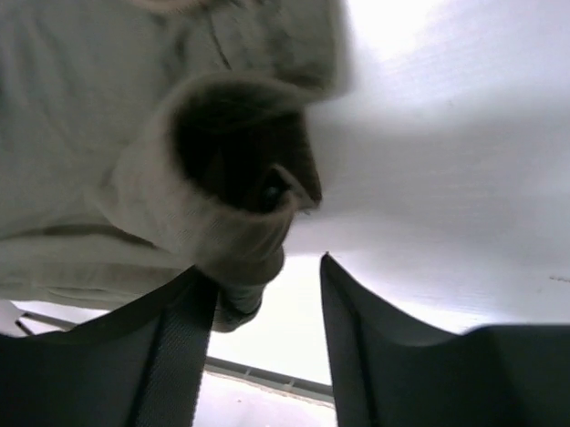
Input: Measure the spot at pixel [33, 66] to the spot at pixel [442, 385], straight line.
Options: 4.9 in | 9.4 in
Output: 9.4 in
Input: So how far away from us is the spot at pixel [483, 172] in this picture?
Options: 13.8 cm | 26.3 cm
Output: 13.8 cm
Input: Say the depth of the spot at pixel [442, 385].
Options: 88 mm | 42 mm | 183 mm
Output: 42 mm
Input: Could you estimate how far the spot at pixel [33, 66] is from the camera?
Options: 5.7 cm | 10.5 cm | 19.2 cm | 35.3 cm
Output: 19.2 cm
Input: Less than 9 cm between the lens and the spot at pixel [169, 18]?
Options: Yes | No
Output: No
